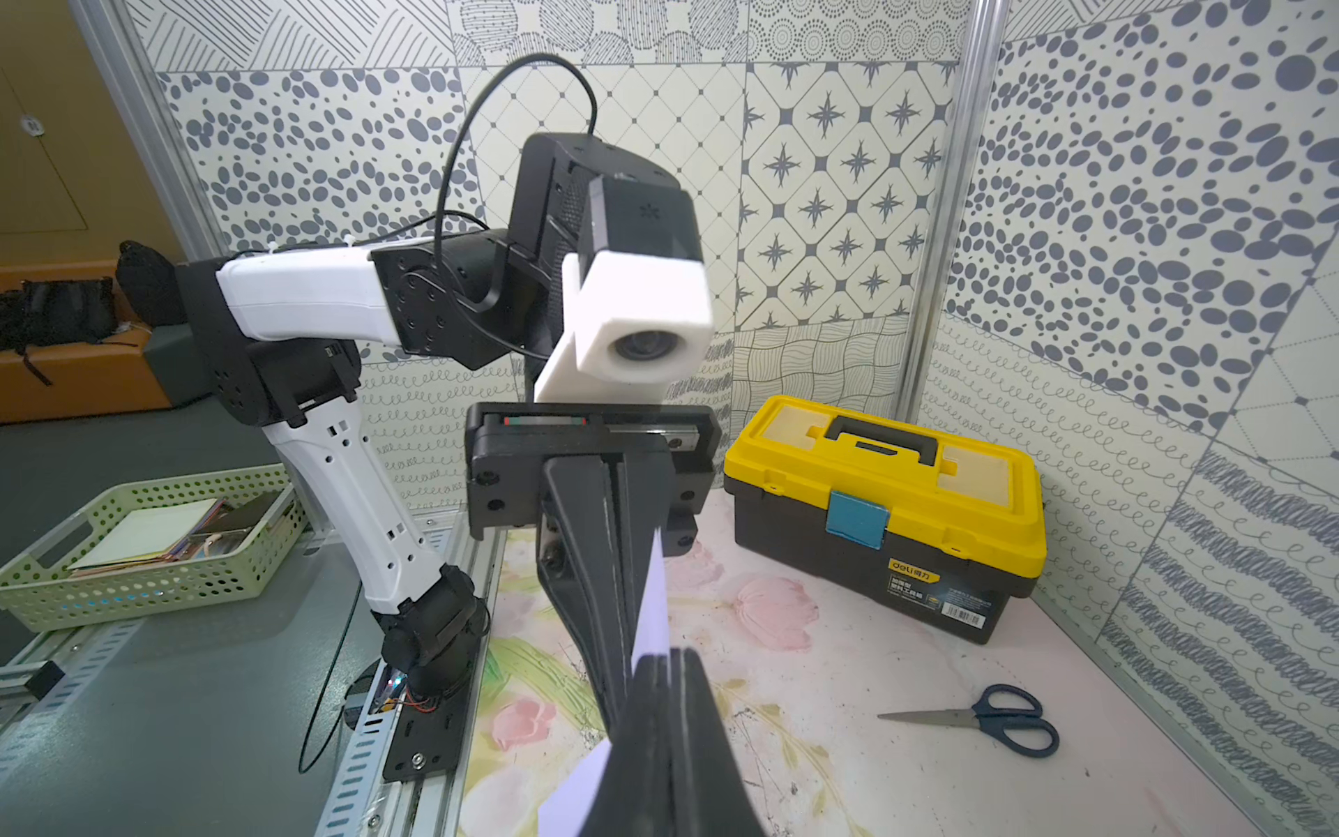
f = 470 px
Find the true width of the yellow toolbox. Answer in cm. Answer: 21.8
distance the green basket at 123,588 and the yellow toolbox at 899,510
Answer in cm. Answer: 99.3
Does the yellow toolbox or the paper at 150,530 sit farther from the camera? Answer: paper
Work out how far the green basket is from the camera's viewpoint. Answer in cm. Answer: 61.6
